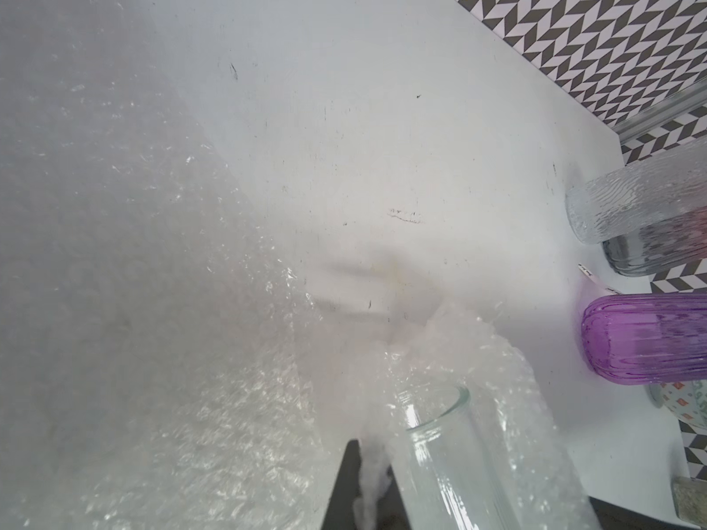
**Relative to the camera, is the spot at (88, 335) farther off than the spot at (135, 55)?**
no

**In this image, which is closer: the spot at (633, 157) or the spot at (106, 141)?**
It looks like the spot at (106, 141) is nearer.

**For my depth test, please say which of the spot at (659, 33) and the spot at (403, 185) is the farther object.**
Probably the spot at (659, 33).

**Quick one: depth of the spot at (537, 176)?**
41.5 centimetres or so.

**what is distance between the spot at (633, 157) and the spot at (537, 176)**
I get 44.7 centimetres.

